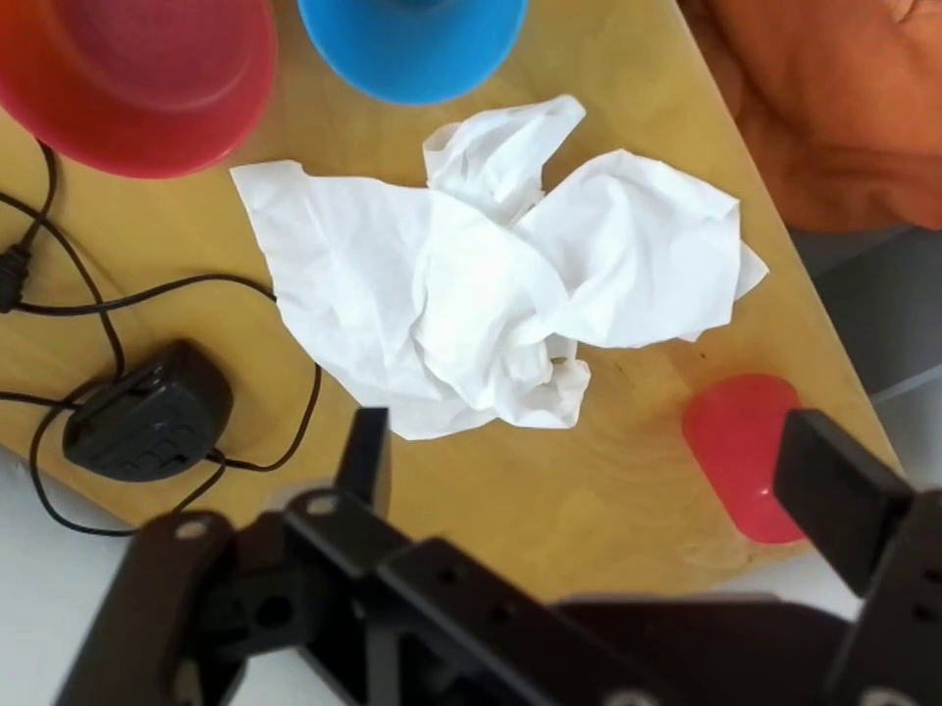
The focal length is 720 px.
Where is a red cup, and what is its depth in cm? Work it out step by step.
Position in the image: (740, 461)
Edges: (740, 376), (744, 536)
Size in pixels = sqrt((744 - 740)^2 + (536 - 376)^2) = 160 px
Physical size: about 9.8 cm
Depth = focal length * physical size / size in pixels = 720 * 9.8 / 160 = 44.1 cm
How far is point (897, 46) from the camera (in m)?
0.512
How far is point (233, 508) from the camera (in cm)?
52.4
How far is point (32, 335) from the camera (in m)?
0.423
